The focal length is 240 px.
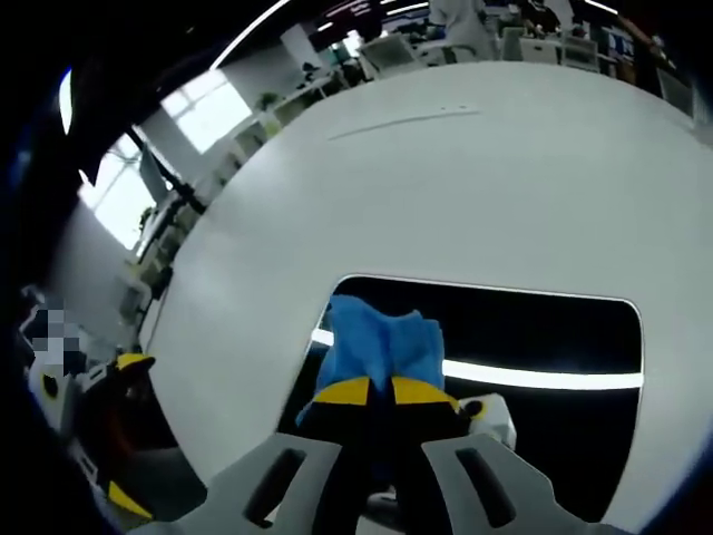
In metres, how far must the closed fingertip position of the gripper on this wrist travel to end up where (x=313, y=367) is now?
0.061

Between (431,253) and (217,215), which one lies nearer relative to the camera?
(431,253)

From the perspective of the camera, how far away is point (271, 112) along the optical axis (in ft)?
8.814

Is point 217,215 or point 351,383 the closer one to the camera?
point 351,383

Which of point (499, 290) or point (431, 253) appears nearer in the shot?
point (499, 290)

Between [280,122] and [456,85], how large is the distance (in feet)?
11.331

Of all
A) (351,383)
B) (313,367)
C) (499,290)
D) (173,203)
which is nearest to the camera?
(351,383)

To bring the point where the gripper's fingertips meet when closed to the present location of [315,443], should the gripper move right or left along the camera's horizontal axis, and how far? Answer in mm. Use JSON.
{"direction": "left", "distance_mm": 28}

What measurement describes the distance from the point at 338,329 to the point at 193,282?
37.4 centimetres

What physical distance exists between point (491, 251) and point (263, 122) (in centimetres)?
399.8

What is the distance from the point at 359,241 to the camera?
0.214m

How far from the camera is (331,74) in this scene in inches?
112.64

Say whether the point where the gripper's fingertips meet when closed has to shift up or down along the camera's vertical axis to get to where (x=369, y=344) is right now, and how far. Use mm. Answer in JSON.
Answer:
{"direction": "up", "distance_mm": 18}

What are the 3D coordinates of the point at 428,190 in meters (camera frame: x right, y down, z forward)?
(0.058, -0.082, 0.216)

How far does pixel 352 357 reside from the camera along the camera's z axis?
0.386 feet

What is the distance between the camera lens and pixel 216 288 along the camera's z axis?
287 mm

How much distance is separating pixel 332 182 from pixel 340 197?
0.159ft

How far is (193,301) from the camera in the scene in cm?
30.6

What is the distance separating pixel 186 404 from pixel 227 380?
0.103 metres

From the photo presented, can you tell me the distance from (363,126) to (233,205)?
13.08 inches

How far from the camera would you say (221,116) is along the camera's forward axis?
3.276 m

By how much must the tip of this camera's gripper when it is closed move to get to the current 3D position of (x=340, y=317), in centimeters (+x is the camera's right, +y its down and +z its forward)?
(-2.8, -3.0, 0.5)

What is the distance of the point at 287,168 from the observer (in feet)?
1.374

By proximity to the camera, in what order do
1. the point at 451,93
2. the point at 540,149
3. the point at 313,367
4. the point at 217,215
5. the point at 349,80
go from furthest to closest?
the point at 349,80, the point at 217,215, the point at 451,93, the point at 540,149, the point at 313,367

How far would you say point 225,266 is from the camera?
1.007 feet

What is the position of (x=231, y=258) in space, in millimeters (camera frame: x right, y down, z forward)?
(-210, -23, 313)

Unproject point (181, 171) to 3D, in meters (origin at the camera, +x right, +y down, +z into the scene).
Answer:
(-3.586, -1.949, 3.078)
